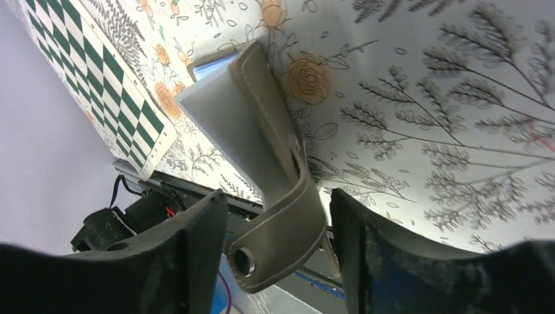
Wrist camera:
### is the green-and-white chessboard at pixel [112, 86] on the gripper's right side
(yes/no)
no

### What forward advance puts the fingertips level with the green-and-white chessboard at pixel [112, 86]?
23.4 cm

